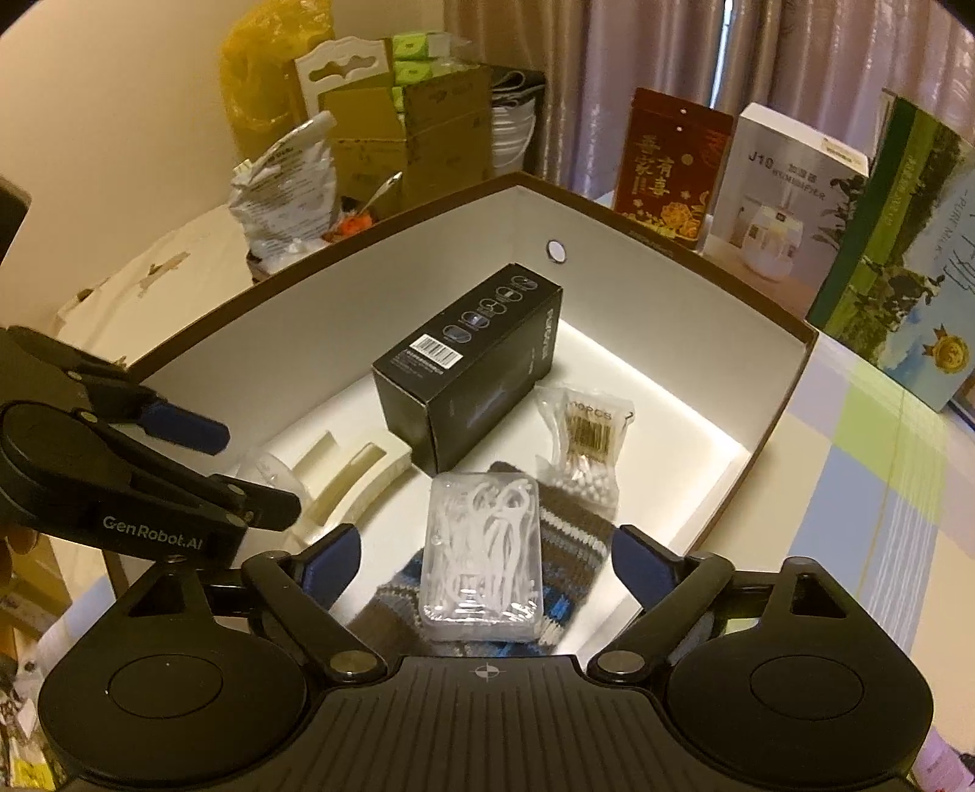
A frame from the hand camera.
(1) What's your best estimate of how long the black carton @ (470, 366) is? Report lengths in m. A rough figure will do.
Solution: 0.13 meters
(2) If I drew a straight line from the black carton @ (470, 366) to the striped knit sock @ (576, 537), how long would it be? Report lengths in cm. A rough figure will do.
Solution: 11 centimeters
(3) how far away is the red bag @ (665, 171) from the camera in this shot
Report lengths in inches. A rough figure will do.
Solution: 16 inches
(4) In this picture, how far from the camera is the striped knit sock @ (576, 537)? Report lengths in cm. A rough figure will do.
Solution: 24 centimeters
